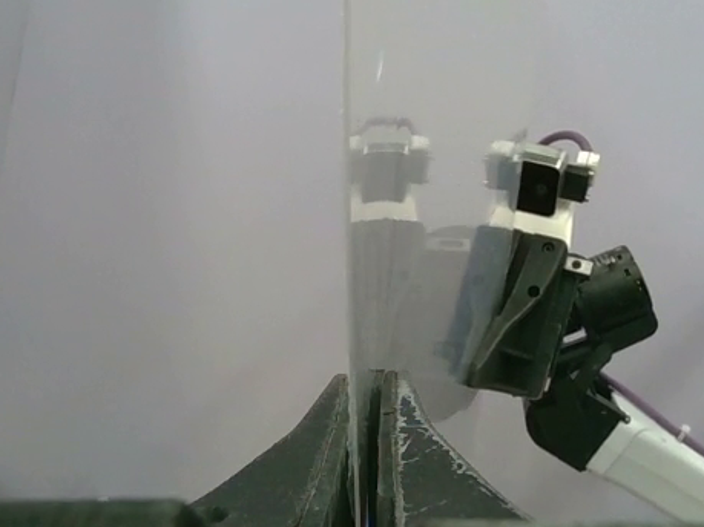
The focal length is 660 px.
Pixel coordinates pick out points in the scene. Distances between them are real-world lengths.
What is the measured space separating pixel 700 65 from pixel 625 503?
550mm

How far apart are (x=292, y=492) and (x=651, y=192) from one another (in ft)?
2.468

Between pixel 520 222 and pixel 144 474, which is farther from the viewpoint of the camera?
pixel 144 474

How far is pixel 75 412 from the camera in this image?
0.911 metres

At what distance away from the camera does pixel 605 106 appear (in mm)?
724

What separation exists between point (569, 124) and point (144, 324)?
1.909 feet

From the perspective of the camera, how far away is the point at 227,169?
32.20 inches

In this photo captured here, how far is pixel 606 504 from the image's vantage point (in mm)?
829

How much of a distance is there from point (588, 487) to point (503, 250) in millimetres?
548

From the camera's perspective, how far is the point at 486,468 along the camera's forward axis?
0.840m

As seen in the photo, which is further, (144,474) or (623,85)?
(144,474)

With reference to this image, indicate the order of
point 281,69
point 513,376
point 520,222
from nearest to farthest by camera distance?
point 513,376 < point 520,222 < point 281,69

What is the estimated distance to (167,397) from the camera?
888 mm

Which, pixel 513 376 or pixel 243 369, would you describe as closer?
pixel 513 376

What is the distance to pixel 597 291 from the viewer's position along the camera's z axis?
1.528 ft

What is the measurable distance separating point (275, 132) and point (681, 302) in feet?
1.731

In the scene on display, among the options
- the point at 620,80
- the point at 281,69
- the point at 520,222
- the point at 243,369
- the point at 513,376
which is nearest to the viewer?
the point at 513,376

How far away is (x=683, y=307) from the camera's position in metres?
0.756

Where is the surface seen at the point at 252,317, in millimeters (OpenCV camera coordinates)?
(-124, 69, 850)

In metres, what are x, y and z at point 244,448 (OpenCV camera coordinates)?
(-0.140, 0.246, 0.886)

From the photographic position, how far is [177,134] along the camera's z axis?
0.819 meters

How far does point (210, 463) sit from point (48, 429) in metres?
0.227

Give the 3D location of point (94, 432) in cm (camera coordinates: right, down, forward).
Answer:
(-34.4, 22.9, 91.3)
